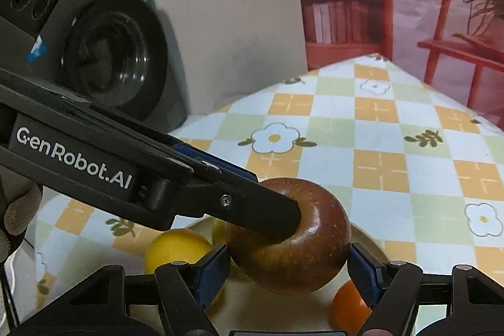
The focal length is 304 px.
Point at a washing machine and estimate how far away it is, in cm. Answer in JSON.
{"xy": [112, 55], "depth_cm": 93.6}
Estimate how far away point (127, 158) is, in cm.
6.6
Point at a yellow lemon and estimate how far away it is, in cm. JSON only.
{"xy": [172, 249], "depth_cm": 18.4}
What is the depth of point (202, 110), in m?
1.336
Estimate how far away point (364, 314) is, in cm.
16.5
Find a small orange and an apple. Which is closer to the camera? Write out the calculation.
Small orange: pixel (350, 304), depth ≈ 17.1 cm
Apple: pixel (298, 251), depth ≈ 12.2 cm
Compare the depths: 12.2 < 17.1
Closer to the camera: apple
